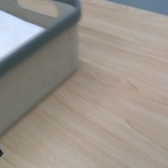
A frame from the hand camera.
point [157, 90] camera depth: 32.7 centimetres
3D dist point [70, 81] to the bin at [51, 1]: 10.5 centimetres
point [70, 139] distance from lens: 28.1 centimetres
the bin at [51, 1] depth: 35.5 centimetres
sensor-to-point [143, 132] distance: 28.1 centimetres
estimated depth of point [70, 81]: 35.1 centimetres
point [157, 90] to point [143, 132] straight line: 6.8 centimetres
